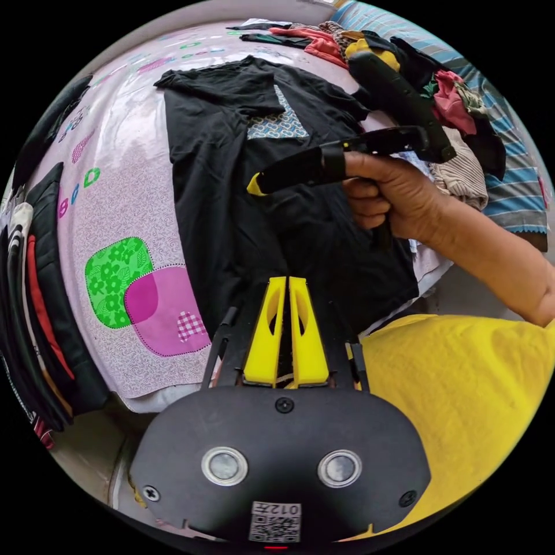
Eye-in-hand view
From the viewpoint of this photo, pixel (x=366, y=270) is 30.6 centimeters away.
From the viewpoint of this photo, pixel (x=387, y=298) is 32.8 centimeters away.
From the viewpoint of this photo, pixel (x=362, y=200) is 14.0 centimeters away.
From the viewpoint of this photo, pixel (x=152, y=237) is 20.8 centimeters away.
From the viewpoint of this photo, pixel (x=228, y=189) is 23.2 centimeters away.
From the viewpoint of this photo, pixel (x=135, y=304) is 20.9 centimeters away.
